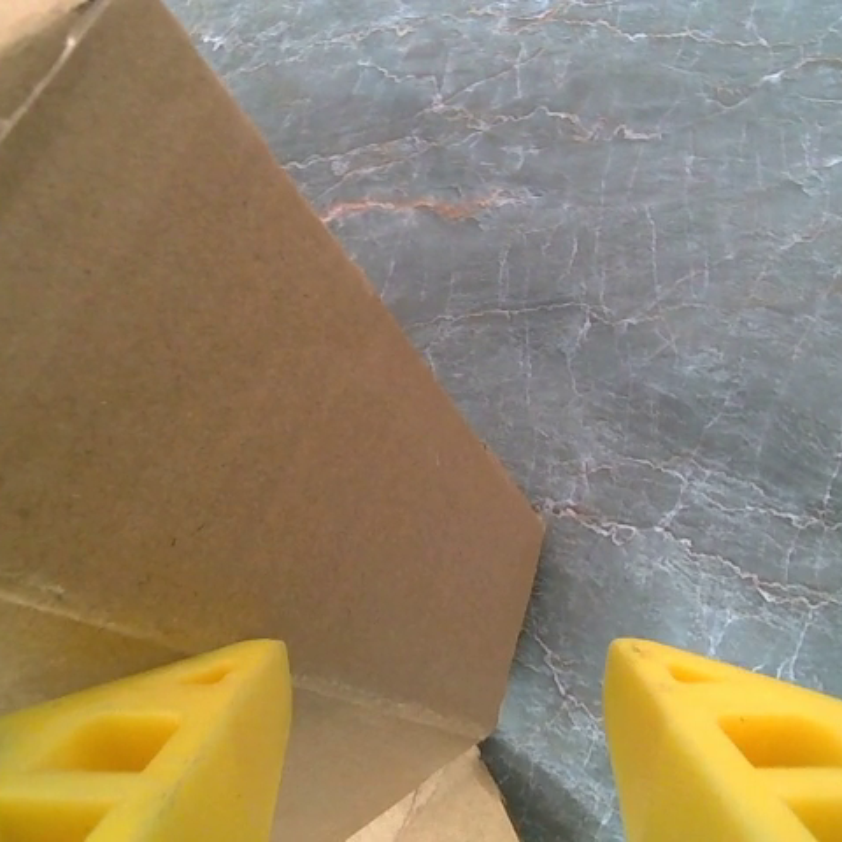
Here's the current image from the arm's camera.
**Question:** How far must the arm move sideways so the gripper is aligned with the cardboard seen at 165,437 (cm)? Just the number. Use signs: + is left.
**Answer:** 3.2

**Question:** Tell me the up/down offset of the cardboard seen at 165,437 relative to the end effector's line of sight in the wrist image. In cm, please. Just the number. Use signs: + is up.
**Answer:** 3.6

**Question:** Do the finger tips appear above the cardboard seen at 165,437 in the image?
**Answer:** no

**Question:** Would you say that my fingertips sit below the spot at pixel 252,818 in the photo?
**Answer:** no

